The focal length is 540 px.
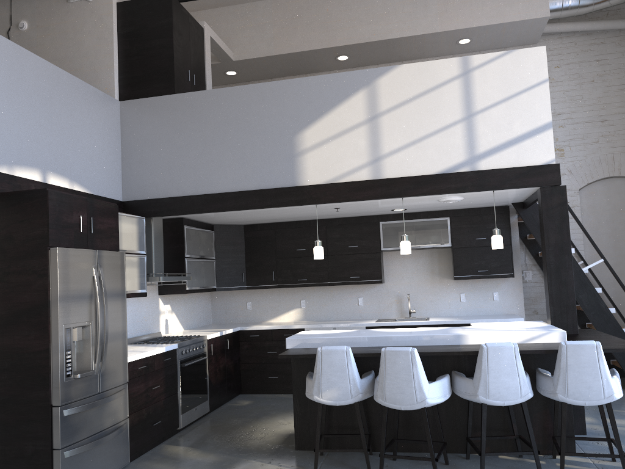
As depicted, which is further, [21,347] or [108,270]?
[108,270]

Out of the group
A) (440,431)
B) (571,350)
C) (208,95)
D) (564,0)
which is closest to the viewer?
(571,350)

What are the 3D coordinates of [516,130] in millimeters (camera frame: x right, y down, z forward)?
(1874, -1029, 4983)

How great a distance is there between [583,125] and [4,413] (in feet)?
24.4

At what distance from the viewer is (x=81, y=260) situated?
399cm

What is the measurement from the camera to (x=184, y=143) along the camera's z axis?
5.69m

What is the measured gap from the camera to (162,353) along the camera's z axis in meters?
5.14

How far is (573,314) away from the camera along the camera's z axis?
4.78 m

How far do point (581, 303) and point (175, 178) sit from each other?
4.88 m

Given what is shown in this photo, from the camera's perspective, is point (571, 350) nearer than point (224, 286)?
Yes

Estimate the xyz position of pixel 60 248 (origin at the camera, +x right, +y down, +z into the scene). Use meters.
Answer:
(-1.76, 0.04, 3.79)

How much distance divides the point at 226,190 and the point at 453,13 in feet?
13.0

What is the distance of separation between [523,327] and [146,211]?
12.7 feet

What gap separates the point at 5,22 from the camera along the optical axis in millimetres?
6244

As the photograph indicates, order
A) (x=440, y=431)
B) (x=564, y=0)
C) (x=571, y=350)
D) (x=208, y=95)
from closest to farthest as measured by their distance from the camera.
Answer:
(x=571, y=350), (x=440, y=431), (x=208, y=95), (x=564, y=0)

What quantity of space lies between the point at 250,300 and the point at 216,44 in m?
3.55

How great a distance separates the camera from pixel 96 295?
409cm

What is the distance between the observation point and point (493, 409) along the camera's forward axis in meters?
4.34

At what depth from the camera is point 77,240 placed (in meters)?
4.07

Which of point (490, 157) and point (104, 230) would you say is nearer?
point (104, 230)

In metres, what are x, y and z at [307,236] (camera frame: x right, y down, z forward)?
(-0.06, -0.09, 7.40)

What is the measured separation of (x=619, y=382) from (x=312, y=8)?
598 centimetres

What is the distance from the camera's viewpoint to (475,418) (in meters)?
4.37
